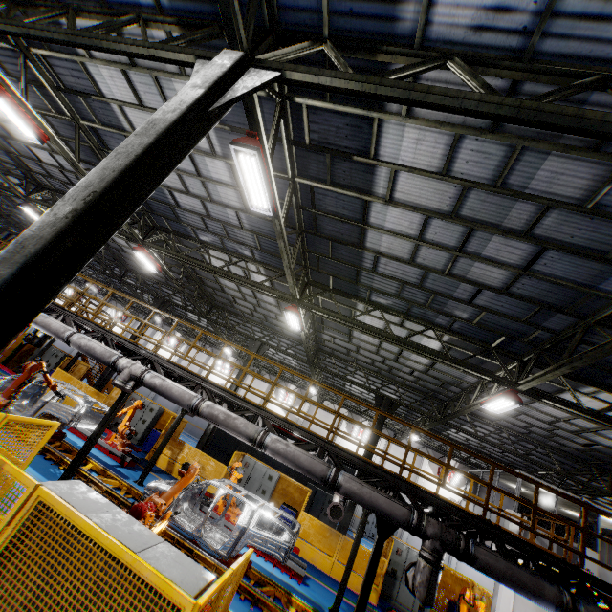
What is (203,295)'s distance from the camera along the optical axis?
1970 centimetres

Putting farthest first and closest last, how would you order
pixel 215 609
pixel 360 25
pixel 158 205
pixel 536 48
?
pixel 158 205 → pixel 360 25 → pixel 536 48 → pixel 215 609

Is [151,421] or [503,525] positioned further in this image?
[151,421]

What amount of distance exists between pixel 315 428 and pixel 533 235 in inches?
1111

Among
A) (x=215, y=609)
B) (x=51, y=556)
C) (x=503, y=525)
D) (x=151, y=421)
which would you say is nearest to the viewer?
(x=51, y=556)

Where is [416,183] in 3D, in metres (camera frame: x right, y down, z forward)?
(2.27, -2.53, 6.29)

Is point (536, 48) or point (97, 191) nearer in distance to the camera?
point (97, 191)

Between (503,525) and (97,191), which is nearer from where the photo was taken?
(97,191)

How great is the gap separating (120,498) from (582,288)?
1322 cm

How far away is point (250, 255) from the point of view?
1232 centimetres

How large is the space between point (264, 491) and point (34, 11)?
18341 millimetres

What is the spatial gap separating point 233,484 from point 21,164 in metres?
17.6

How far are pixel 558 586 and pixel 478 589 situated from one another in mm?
9783

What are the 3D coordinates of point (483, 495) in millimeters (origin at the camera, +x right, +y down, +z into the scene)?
(15579, 16671, 26875)

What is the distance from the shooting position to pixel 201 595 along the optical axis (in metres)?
2.74

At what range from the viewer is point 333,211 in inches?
318

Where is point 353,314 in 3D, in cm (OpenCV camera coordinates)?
(193, 33, 1245)

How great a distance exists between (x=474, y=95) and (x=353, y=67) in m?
2.24

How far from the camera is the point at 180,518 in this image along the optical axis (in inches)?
363

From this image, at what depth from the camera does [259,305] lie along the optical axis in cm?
1659

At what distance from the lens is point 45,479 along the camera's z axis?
8445 mm

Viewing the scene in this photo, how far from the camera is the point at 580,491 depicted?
616 inches

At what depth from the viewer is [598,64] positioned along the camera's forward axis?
3805 millimetres
